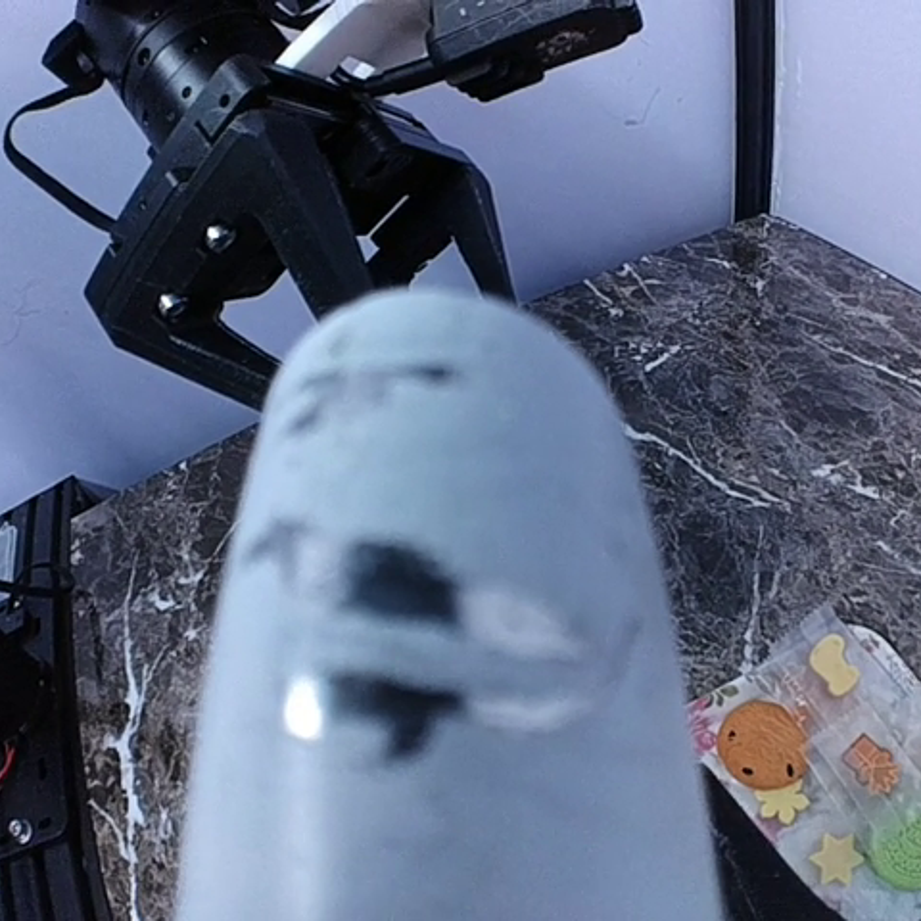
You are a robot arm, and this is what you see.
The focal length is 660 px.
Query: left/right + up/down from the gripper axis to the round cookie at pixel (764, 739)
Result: 100 mm right and 131 mm down
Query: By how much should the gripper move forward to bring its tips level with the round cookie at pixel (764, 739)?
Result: 117 mm
